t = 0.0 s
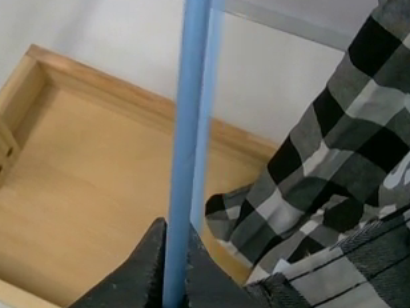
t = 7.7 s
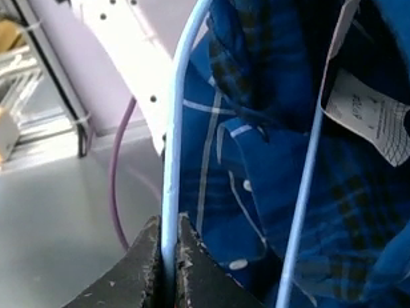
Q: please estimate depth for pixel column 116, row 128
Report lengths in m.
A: 0.884 metres.
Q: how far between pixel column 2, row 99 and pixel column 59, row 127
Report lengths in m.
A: 0.298 metres.
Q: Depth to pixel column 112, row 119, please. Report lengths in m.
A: 0.878 metres.
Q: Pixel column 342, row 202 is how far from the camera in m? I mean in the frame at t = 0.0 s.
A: 0.361 metres.
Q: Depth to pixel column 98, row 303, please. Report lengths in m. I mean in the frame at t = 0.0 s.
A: 0.085 metres.
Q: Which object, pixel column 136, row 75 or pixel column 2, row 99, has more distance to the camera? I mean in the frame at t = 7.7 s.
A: Pixel column 2, row 99.
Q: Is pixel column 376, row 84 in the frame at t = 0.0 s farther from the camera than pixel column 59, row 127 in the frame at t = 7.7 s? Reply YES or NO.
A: NO.
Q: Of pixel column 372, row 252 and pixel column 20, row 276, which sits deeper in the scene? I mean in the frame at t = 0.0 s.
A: Pixel column 20, row 276.
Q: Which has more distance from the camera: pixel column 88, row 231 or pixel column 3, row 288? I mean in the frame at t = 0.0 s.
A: Pixel column 88, row 231.
